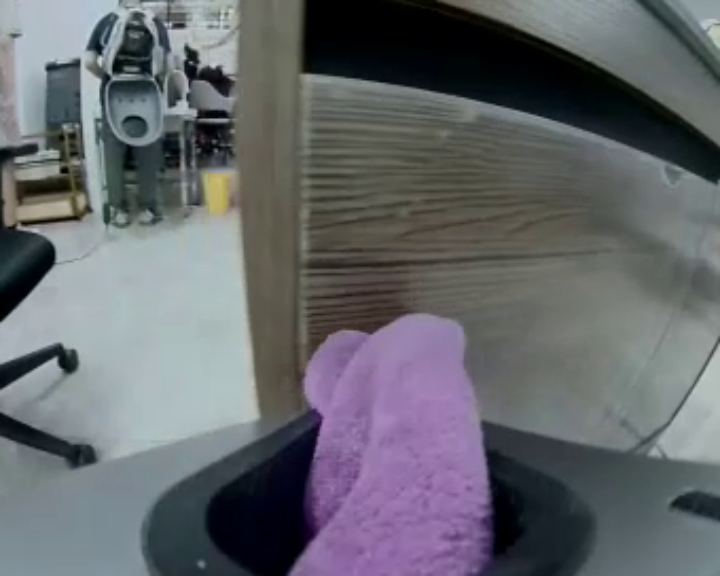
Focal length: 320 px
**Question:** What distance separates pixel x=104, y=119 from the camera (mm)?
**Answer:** ~1413 millimeters

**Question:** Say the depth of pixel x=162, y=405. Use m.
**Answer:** ~0.702 meters

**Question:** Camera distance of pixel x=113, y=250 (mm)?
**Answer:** ~1500 millimeters

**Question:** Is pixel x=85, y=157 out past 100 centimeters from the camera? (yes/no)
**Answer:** Yes

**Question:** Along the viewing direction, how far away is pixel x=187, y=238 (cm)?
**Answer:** ~176.2 centimeters

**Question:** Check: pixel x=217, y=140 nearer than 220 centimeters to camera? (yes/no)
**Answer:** No

